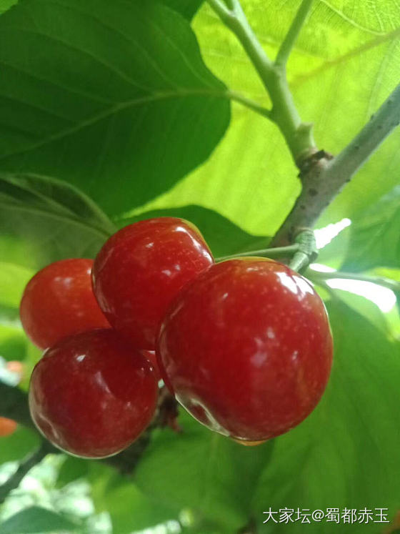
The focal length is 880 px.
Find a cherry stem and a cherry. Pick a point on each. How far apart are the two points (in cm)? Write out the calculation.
Cherry stem: at (264, 253), depth ~ 11.3 cm
Cherry: at (247, 348), depth ~ 9.6 cm
Offset in the image plane ~ 1.1 cm
Depth offset = 11.3 - 9.6 = 1.7 cm
Straight-line distance = sqrt(offset in the image plane**2 + depth offset**2) = sqrt(1.1**2 + 1.7**2) = 2.0 cm
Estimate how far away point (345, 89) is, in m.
0.163
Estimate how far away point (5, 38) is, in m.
0.134
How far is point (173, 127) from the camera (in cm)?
15.3
